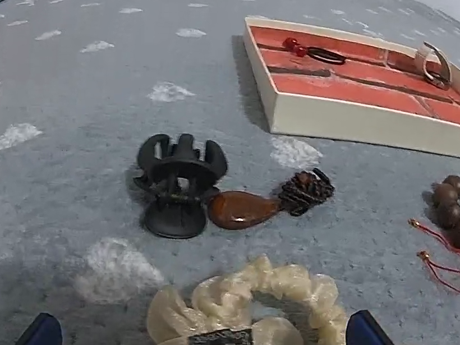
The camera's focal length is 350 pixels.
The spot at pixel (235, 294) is 24 mm above the bed.
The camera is 132 mm above the bed.
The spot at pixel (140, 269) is 0 mm above the bed.
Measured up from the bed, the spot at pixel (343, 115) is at 21 mm.
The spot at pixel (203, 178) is 27 mm above the bed.
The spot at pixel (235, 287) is 26 mm above the bed.
